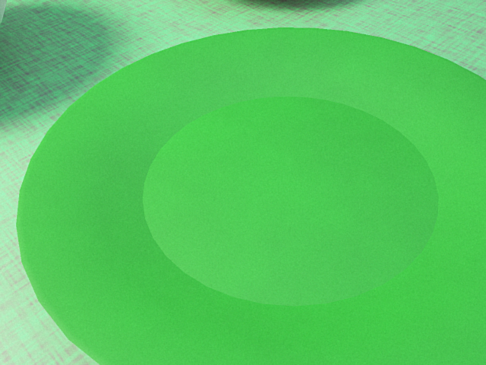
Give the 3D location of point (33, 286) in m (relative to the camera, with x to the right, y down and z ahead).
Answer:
(-0.084, 0.042, 0.205)

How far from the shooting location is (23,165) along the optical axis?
293 mm

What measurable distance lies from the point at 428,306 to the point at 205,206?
0.114 meters

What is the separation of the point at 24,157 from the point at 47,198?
0.066 m

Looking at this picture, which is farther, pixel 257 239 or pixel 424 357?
pixel 257 239

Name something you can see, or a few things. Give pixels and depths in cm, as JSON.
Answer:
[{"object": "plate", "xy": [266, 206], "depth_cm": 25.5}]

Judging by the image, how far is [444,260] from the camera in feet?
0.732

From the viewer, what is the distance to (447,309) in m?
0.200

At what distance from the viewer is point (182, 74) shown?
327mm

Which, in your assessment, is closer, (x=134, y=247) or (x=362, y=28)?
(x=134, y=247)

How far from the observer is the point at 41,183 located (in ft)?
0.823

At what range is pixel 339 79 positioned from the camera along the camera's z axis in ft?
1.066

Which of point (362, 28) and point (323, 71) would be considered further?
point (362, 28)

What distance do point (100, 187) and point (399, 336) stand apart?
16.0 cm

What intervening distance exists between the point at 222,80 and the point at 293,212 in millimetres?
118

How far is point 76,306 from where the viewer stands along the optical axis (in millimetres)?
200

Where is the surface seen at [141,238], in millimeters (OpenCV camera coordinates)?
(-48, 27, 242)

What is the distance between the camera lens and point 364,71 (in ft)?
1.062
